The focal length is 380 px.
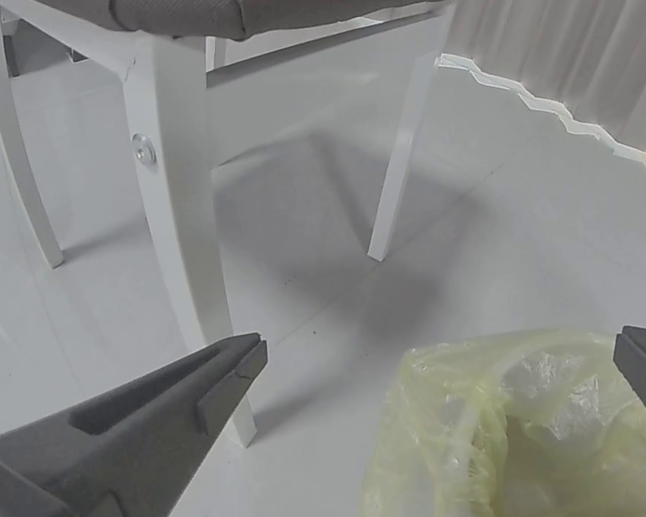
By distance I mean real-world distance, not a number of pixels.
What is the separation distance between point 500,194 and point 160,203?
2.510ft

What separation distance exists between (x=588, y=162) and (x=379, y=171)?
0.688 metres

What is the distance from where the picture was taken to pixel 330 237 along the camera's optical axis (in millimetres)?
653

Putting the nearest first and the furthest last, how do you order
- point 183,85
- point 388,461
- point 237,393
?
1. point 237,393
2. point 183,85
3. point 388,461

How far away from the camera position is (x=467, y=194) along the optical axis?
2.527ft

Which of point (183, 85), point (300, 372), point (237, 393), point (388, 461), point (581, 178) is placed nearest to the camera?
point (237, 393)

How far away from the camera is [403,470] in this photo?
220mm

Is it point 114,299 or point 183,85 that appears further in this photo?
point 114,299

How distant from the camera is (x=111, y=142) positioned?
2.473 ft

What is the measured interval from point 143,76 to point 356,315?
0.463 metres

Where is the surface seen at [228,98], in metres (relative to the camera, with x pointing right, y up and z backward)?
(-0.046, 0.070, -0.167)

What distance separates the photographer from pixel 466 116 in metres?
1.036

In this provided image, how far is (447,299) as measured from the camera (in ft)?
1.910

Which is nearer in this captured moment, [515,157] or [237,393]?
[237,393]

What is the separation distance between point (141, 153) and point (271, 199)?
0.535 meters

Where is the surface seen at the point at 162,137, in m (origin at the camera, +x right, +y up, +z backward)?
(-0.067, 0.045, -0.152)

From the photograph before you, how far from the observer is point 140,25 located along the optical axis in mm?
113

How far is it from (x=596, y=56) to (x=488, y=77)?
0.441 m

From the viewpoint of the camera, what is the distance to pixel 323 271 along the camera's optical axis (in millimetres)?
604

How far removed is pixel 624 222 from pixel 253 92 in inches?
37.50

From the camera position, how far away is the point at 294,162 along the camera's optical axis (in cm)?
78.0

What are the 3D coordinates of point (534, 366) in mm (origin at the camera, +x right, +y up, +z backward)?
(150, -88, -261)

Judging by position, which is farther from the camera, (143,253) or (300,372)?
(143,253)
